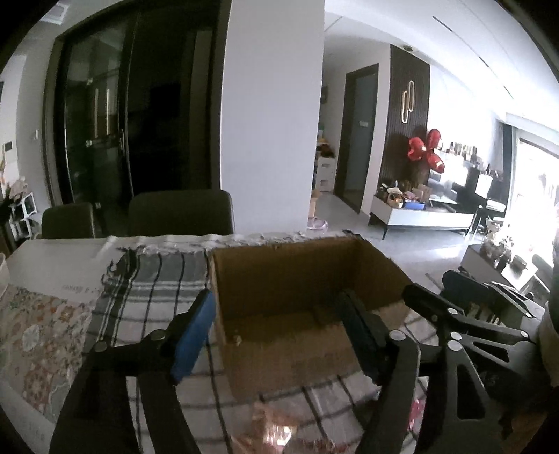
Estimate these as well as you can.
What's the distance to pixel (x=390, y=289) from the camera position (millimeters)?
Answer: Maybe 263 mm.
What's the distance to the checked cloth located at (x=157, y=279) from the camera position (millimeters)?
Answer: Maybe 415 mm.
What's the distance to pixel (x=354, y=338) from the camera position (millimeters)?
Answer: Maybe 89 mm.
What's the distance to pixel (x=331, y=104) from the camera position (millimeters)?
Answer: Maybe 3203 mm.
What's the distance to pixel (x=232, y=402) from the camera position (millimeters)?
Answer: Maybe 217 mm.
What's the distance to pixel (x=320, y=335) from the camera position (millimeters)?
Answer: Maybe 172 mm.
